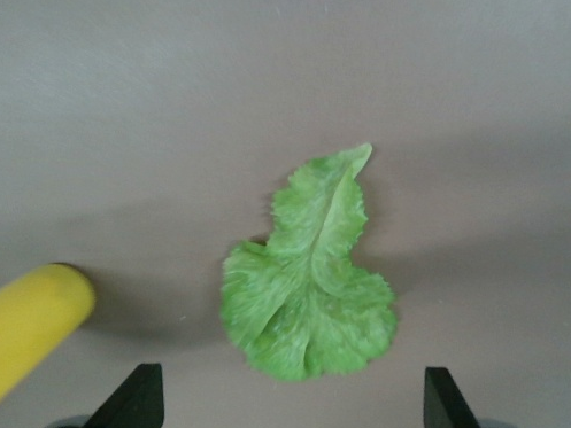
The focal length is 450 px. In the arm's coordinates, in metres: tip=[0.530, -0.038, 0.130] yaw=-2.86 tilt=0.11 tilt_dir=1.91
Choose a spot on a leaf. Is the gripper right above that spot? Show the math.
Leaf: pixel (307, 288)
Spot straight below the gripper: (306, 266)
Error right in the picture ≈ -0.001 m
Error up in the picture ≈ -0.016 m
Picture right, in the arm's axes = (cos(yaw), sin(yaw)) = (cos(-2.86), sin(-2.86)) = (-0.961, -0.278)
Picture up, in the arm's axes = (-sin(yaw), cos(yaw)) = (0.278, -0.961)
Move = error right × picture right + error up × picture up = -0.001 × (-0.961, -0.278) + (-0.016) × (0.278, -0.961) = (-0.003, 0.016) m
New position = tip + move = (0.530, -0.038) + (-0.003, 0.016) = (0.527, -0.022) m
Distance to move = √((-0.003)² + 0.016²) = 0.016 m
Lined up (within 0.02 m)? 0.016 < 0.02, so yes
